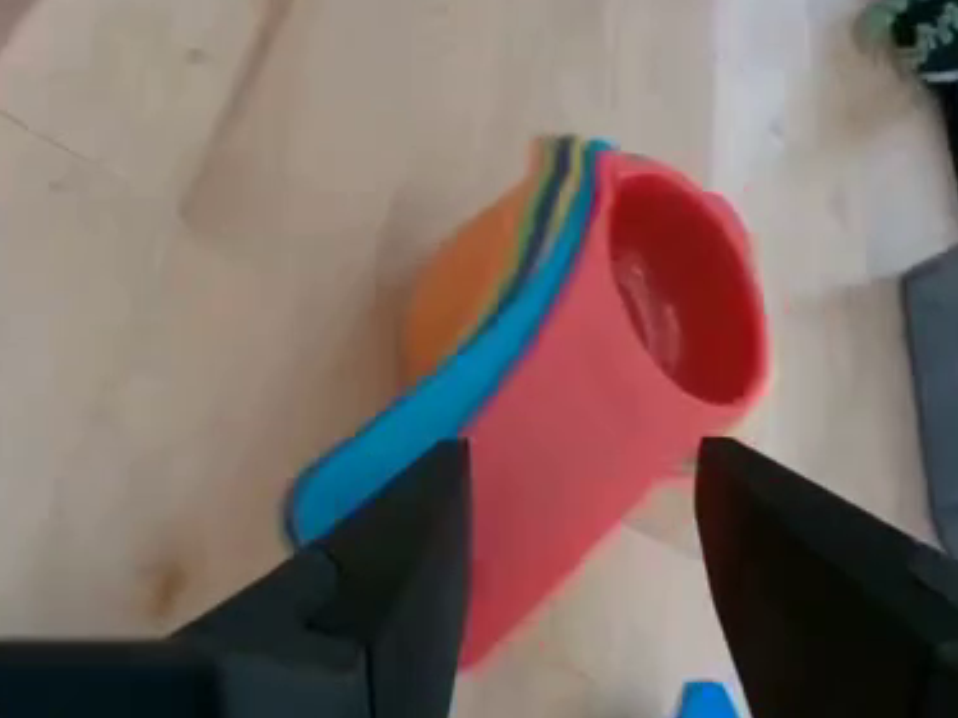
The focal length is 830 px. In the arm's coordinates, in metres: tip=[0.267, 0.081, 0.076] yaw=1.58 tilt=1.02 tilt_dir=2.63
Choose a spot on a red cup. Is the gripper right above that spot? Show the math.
Red cup: at (637, 376)
Where the gripper would land: (281, 571)
Gap right in the image ~ 0.038 m
Gap up in the image ~ 0.032 m
Image right, in the arm's axes = (cos(yaw), sin(yaw)) = (cos(1.58), sin(1.58)) = (-0.009, 1.000)
Image up, in the arm's axes = (-sin(yaw), cos(yaw)) = (-1.000, -0.009)
Move = gap right * image right + gap up * image up = 0.038 * (-0.009, 1.000) + 0.032 * (-1.000, -0.009) = (-0.032, 0.038) m
Goal = tip + move = (0.267, 0.081) + (-0.032, 0.038) = (0.235, 0.119) m
Length of the move = sqrt((-0.032)**2 + 0.038**2) = 0.050 m
Lined up (within 0.02 m)? 0.050 >= 0.02, so no
